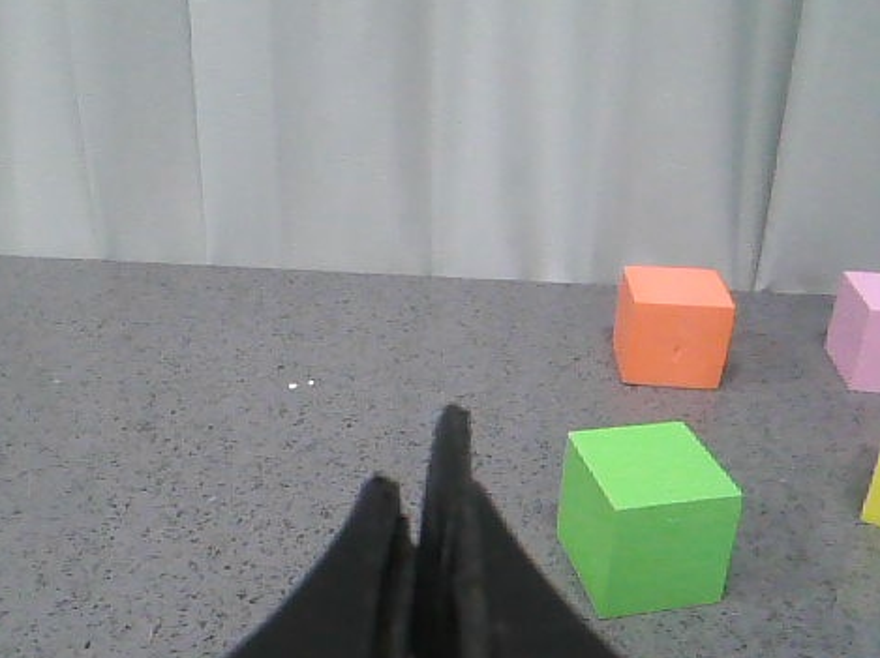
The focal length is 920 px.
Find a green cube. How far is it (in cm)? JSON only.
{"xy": [650, 505], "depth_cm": 39.4}
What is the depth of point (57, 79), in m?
0.703
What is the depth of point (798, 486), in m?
0.512
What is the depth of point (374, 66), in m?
0.687
